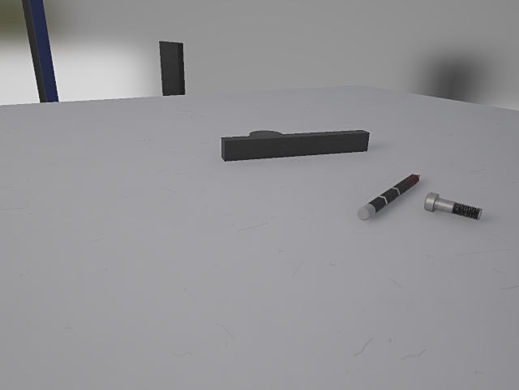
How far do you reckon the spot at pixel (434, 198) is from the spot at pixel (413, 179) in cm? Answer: 6
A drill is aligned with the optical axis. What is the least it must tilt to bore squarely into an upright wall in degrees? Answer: 22
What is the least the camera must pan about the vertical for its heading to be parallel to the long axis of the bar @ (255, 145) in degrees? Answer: 72
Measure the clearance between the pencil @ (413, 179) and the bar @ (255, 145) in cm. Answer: 10
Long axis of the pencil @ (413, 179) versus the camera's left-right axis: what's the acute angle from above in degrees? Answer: 51
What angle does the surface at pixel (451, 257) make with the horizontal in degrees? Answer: 0
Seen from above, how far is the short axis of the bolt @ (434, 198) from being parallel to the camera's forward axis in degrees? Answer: 39
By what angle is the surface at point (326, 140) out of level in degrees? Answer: 90
